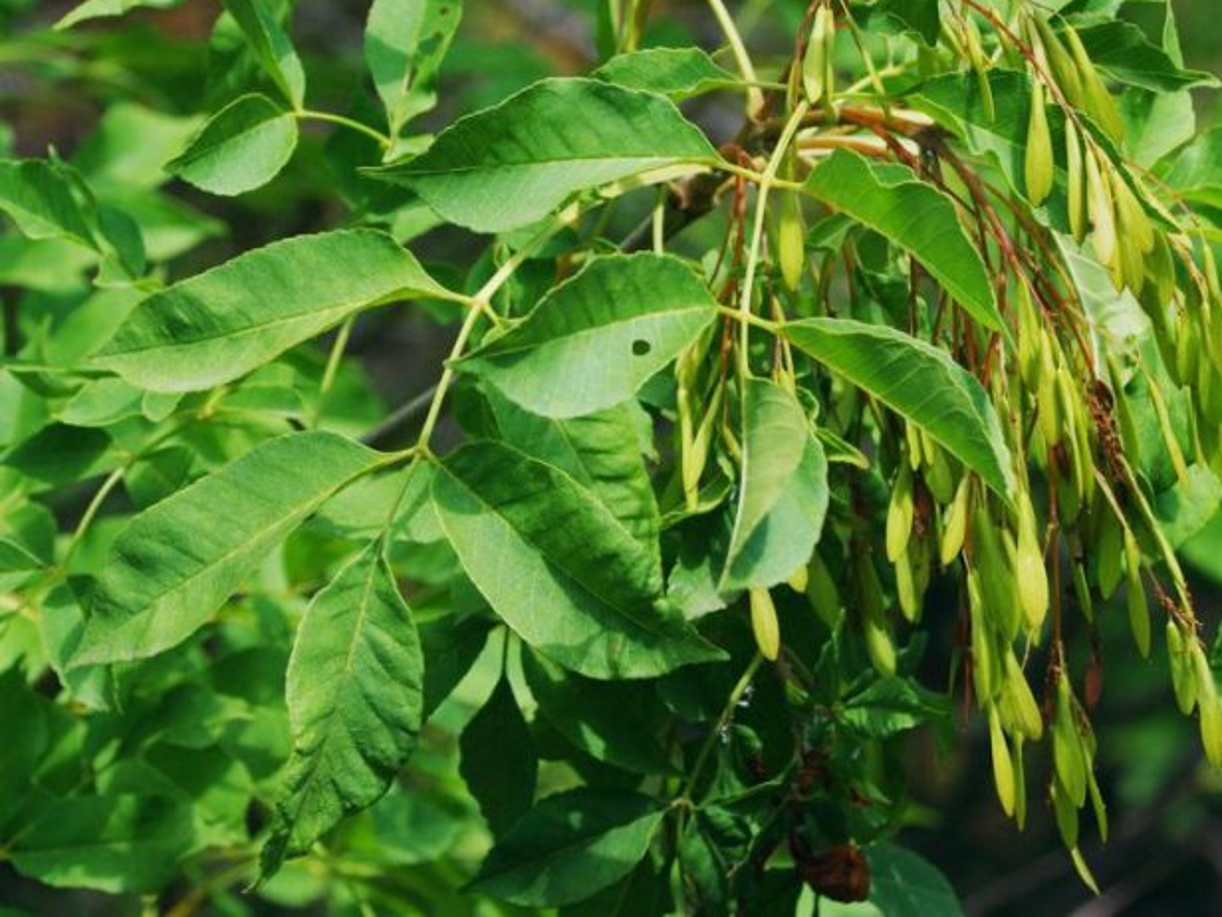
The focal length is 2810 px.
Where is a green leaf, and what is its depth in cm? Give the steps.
Pixel: (260, 306)
Opposite edges: (94, 362), (411, 255)
Apparent span = √((411 - 94)² + (362 - 255)²) = 335 px
Real span ≈ 7.6 cm
Distance = focal length · real span / apparent span = 2810 · 7.6 / 335 = 63.7 cm
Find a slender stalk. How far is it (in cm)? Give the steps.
Pixel: (457, 350)
Opposite edges: (381, 528), (572, 207)
Apparent span = √((572 - 381)² + (528 - 207)²) = 374 px
Real span ≈ 9.0 cm
Distance = focal length · real span / apparent span = 2810 · 9.0 / 374 = 67.6 cm
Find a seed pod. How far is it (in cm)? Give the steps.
Pixel: (1030, 566)
Opposite edges: (1024, 495), (1036, 628)
Apparent span = √((1036 - 1024)² + (628 - 495)²) = 134 px
Real span ≈ 3.0 cm
Distance = focal length · real span / apparent span = 2810 · 3.0 / 134 = 62.9 cm
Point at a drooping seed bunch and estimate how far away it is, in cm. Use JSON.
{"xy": [1028, 393], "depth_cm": 64.7}
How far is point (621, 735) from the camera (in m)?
0.701
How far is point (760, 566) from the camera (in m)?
0.591
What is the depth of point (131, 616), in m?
0.636
